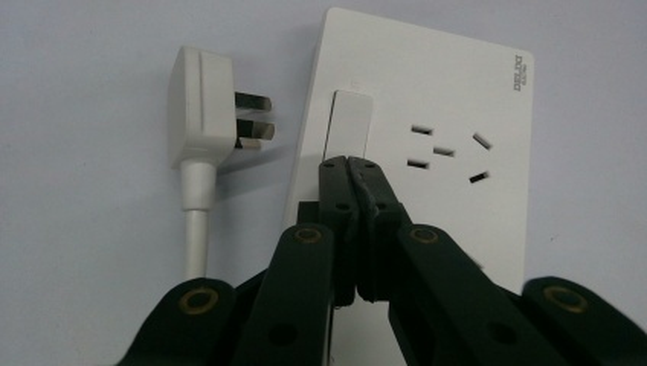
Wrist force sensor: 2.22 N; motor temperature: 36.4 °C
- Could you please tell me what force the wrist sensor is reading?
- The wrist force sensor is reading 2.22 N.
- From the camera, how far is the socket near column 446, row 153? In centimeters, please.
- 12.1 cm
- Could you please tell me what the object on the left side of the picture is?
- It is a white three-pin power plug with a cord.
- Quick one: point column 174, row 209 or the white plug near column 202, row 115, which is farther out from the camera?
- Point column 174, row 209
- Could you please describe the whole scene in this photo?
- A black gripper with its fingers together reaches up from the bottom of the view, over a white wall-socket panel with a rocker switch and five slots. A white three-pin plug with a cord lies to the left of the panel. Both rest on a plain, pale surface.
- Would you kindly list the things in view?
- Plug with cord, socket panel, black gripper
